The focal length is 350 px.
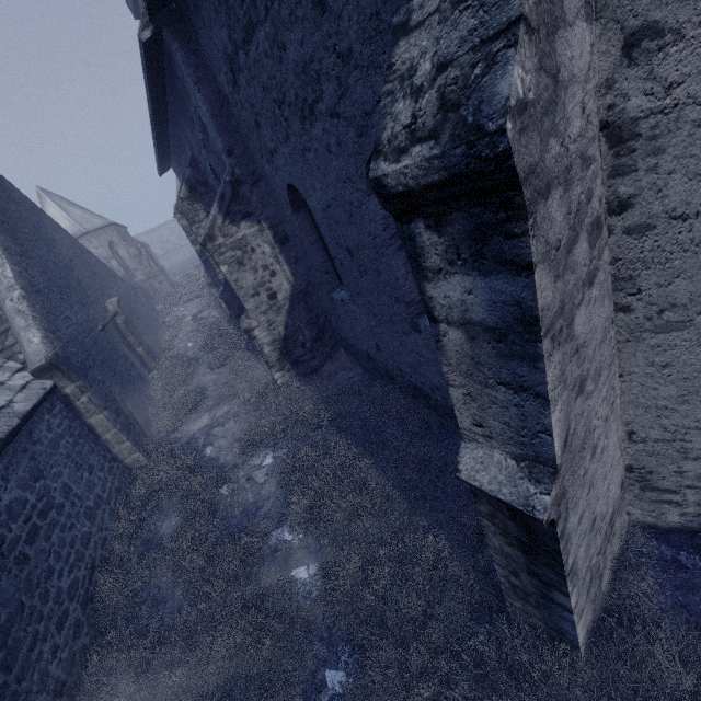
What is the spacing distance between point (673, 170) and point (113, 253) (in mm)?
37754

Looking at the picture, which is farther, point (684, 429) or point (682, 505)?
point (682, 505)

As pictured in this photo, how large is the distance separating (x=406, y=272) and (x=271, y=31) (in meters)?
2.94

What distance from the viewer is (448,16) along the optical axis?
145 centimetres

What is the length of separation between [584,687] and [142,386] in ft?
41.7

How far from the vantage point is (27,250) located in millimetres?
9570

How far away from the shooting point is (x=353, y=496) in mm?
4965

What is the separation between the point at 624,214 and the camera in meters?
2.14

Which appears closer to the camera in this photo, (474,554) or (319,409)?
(474,554)

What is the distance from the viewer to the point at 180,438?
354 inches

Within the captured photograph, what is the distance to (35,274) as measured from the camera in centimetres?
895

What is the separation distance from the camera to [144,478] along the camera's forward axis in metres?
7.38

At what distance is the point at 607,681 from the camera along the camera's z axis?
8.43ft

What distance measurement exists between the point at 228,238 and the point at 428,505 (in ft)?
19.9

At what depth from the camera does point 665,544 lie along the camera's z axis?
338 cm

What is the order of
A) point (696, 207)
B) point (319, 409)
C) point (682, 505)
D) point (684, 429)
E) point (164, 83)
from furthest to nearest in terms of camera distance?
1. point (164, 83)
2. point (319, 409)
3. point (682, 505)
4. point (684, 429)
5. point (696, 207)

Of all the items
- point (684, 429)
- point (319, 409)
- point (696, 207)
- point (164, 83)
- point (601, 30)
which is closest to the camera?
point (601, 30)

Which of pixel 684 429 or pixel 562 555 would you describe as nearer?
pixel 562 555

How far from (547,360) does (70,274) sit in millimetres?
15090

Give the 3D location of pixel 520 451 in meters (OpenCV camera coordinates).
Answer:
(1.01, 0.60, 2.08)

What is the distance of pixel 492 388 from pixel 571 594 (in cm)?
162

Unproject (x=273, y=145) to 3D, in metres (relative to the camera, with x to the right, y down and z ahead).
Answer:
(-1.19, -3.17, 5.40)

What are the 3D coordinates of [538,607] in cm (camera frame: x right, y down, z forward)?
(148, 202, 275)
